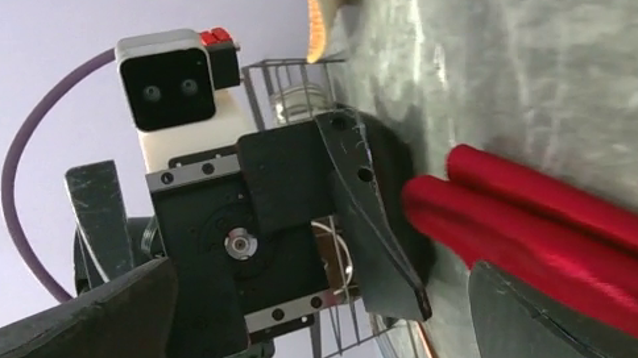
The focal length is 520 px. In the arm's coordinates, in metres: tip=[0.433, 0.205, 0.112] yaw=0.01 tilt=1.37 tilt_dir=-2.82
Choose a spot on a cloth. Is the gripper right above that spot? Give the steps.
Cloth: pixel (605, 261)
Spot straight below the gripper: (623, 209)
Gap right in the picture ≈ 0.013 m, ignoring height (the point only appears left of the landing spot because of the viewpoint)
Gap up in the picture ≈ -0.006 m
Picture right, in the arm's axes = (cos(yaw), sin(yaw)) = (cos(0.01), sin(0.01)) = (1.000, 0.010)
Picture up, in the arm's axes = (-sin(yaw), cos(yaw)) = (-0.010, 1.000)
Move = gap right × picture right + gap up × picture up = 0.013 × (1.000, 0.010) + (-0.006) × (-0.010, 1.000) = (0.013, -0.006) m
New position = tip + move = (0.433, 0.205) + (0.013, -0.006) = (0.446, 0.199) m
Distance to move = √(0.013² + (-0.006)²) = 0.014 m
Lined up (within 0.02 m)? 0.014 < 0.02, so yes
